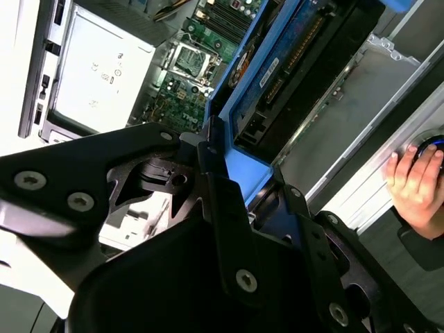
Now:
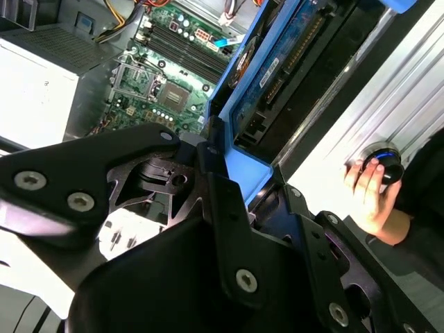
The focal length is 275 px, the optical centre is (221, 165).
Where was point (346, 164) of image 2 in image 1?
[396, 151]
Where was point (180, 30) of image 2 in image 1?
[242, 8]
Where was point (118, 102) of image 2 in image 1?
[170, 85]
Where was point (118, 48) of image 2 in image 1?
[173, 28]
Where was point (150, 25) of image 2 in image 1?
[212, 1]
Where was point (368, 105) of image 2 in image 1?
hidden
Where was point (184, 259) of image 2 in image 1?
on the gripper
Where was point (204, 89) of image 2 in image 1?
hidden
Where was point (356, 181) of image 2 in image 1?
[410, 168]
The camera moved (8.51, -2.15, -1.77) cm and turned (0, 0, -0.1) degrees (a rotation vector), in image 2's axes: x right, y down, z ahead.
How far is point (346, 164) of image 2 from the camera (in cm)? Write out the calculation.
In image 1: (396, 151)
Lens distortion: small
Corrected for the turn = (396, 151) rotated by (0, 0, 0.1) degrees = (396, 151)
Disparity in x = 396 - 346 = 50 px
Pixels from centre = 396 - 221 = 175 px
Depth = (focal length × move right - pixels from centre × move ahead) / disparity = (275 × 8.51 - 175 × (-1.77)) / 50 = (2340.25 - (-309.75)) / 50 = 2650 / 50 = 53.0 cm
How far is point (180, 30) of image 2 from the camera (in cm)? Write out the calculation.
In image 1: (242, 8)
Lens distortion: small
Corrected for the turn = (242, 8) rotated by (0, 0, 0.1) degrees = (242, 8)
Disparity in x = 242 - 180 = 62 px
Pixels from centre = 242 - 221 = 21 px
Depth = (focal length × move right - pixels from centre × move ahead) / disparity = (275 × 8.51 - 21 × (-1.77)) / 62 = (2340.25 - (-37.17)) / 62 = 2377.42 / 62 = 38.3 cm
